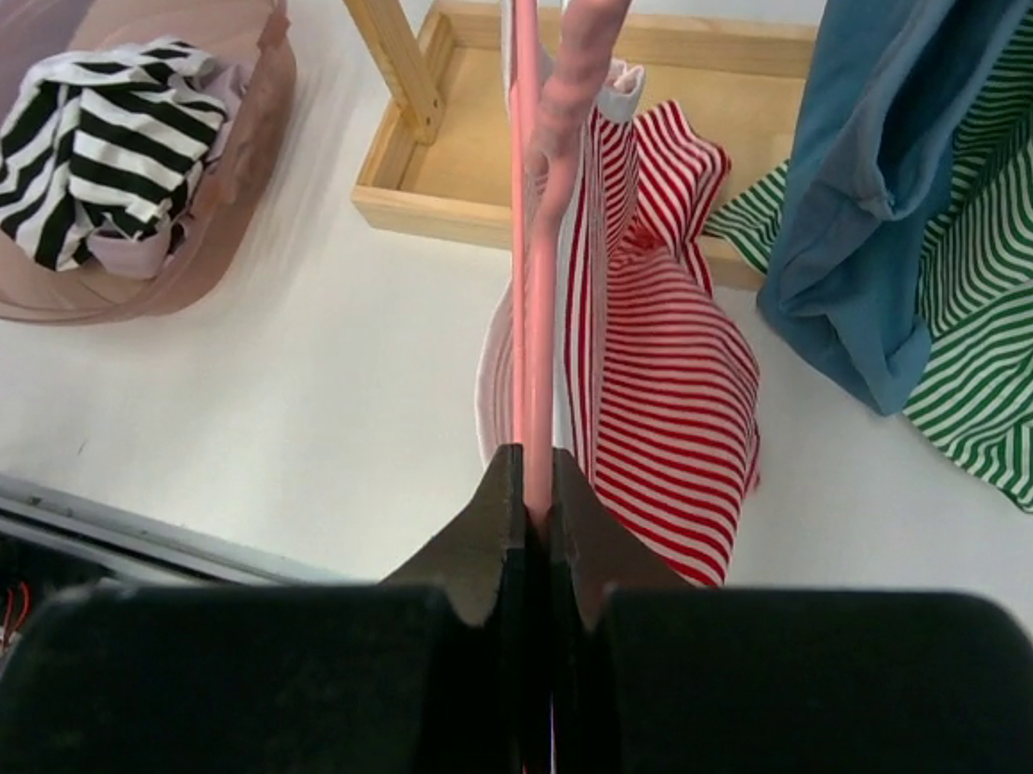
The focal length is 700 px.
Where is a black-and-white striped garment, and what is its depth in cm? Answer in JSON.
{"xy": [107, 132], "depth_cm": 62.1}
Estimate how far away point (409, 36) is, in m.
0.609
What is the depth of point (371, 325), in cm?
63.9
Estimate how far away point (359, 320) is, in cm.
64.3
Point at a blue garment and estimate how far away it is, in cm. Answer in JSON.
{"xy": [925, 8], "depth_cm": 29.6}
